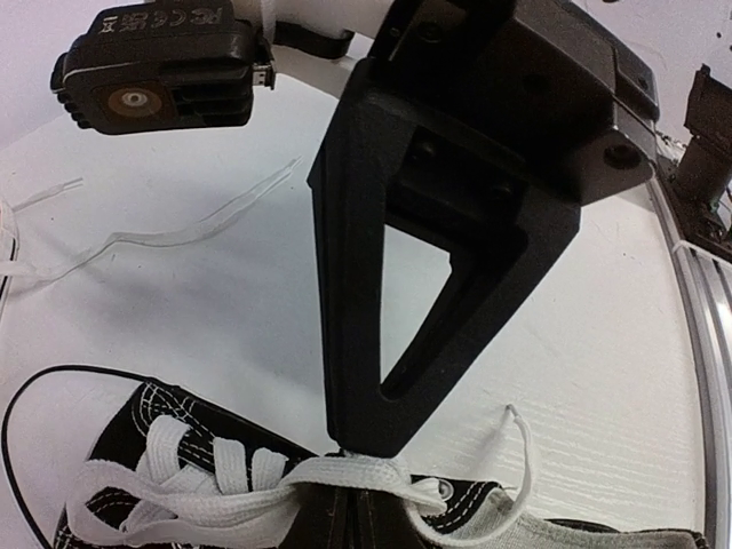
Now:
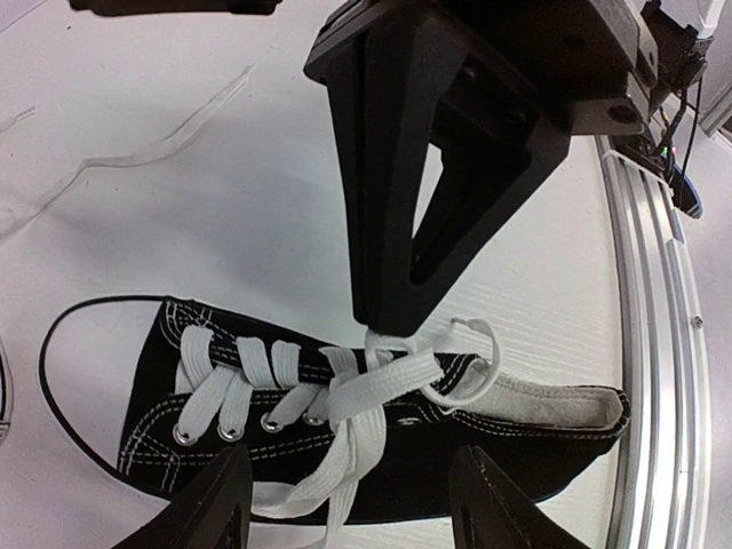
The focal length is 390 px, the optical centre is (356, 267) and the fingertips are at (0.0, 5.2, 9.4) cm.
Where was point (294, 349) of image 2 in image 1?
[280, 460]
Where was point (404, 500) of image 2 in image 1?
out of view
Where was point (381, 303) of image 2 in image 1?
[347, 418]
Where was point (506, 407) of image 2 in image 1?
out of view
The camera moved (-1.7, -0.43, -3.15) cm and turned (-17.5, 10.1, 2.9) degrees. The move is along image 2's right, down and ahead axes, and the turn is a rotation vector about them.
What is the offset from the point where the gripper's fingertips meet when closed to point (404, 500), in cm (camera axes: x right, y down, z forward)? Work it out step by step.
Match in image 1: out of view, so can't triangulate
Depth ≈ 13.1 cm
Right of the camera ≈ 1.9 cm
Down from the camera ≈ 8.9 cm
Offset = (right, down, depth) − fingertips = (1.9, 8.9, 13.1) − (0.0, 5.2, 9.4) = (1.9, 3.7, 3.7) cm
Between the fingers? no
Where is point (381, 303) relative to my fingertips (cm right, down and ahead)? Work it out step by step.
Match in image 1: (347, 418)
Lens distortion: small
Corrected for the turn = (347, 418) rotated by (17.5, -10.1, -2.9) degrees = (284, 295)
Disparity in x = 284 − 381 = -97 px
Pixels from centre = 284 − 356 = -72 px
Depth = (focal length × move right − pixels from centre × move ahead) / disparity = (390 × (-1.7) − (-72) × (-3.15)) / (-97) = (-663 − 226.8) / (-97) = -889.8 / (-97) = 9.2 cm
Right of the camera = (x − centre x) × depth / focal length = (381 − 356) × 9.2 / 390 = 0.6 cm
Down from the camera = (y − centre y) × depth / focal length = (303 − 267) × 9.2 / 390 = 0.8 cm
Offset = (right, down, depth) − fingertips = (0.6, 0.8, 9.2) − (0.0, 5.2, 9.4) = (0.6, -4.4, -0.2) cm
Between the fingers? no
